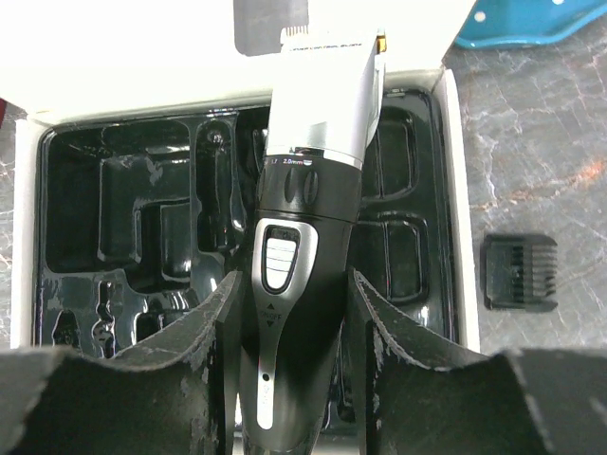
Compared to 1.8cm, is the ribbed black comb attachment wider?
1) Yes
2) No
1

